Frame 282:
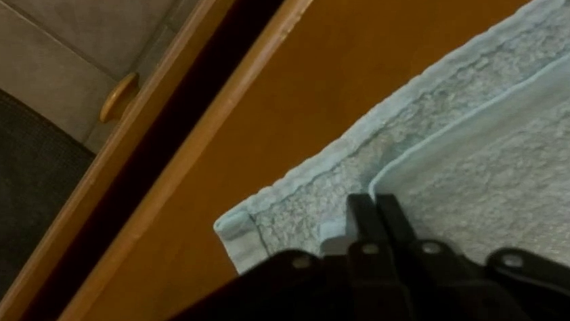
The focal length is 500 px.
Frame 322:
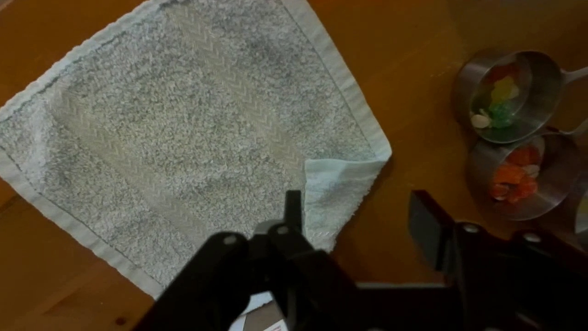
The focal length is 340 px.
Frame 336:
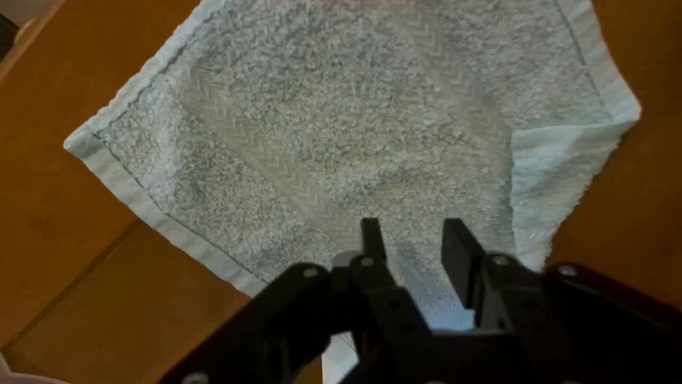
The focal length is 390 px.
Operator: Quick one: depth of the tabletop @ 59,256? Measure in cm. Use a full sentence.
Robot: The tabletop @ 59,256 lies at roughly 21.0 centimetres from the camera.
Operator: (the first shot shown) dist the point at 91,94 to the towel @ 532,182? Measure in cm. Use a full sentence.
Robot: Taking depth into account, the point at 91,94 and the towel @ 532,182 are 104.8 centimetres apart.
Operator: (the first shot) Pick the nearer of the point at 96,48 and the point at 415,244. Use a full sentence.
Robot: Depth-wise, of the point at 96,48 and the point at 415,244, the nearer is the point at 415,244.
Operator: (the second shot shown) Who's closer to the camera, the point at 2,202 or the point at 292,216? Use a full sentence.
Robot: Weighing the point at 2,202 against the point at 292,216 for camera distance, the nearer is the point at 292,216.
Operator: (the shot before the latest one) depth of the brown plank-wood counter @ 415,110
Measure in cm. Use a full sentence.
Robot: The brown plank-wood counter @ 415,110 appears at a camera distance of 24.7 centimetres.
